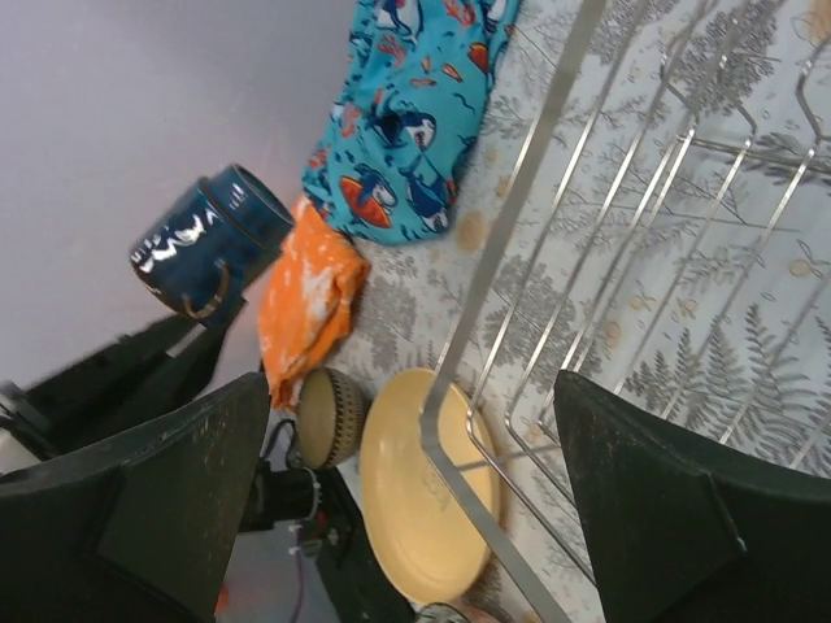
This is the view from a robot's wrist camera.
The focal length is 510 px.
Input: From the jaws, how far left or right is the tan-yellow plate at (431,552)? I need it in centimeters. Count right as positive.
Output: 1.5
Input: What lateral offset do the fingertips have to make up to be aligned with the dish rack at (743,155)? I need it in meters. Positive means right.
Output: 0.176
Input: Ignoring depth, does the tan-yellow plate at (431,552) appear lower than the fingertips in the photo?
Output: yes
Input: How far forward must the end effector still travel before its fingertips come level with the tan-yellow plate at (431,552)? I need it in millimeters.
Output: 49
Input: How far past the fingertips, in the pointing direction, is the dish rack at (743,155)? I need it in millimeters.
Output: 160
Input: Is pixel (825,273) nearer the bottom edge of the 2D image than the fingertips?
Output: no
